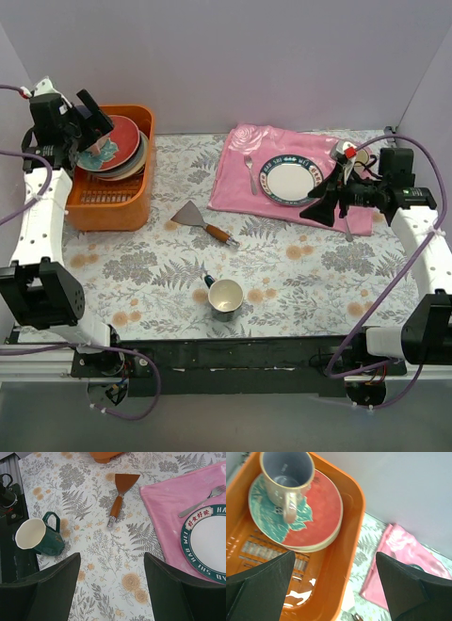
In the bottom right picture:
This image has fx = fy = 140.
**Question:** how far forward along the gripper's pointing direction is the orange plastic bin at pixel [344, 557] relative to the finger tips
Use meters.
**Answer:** The orange plastic bin at pixel [344, 557]: 0.098 m.

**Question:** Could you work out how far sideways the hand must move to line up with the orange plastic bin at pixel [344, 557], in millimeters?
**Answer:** From here, 21 mm to the right.

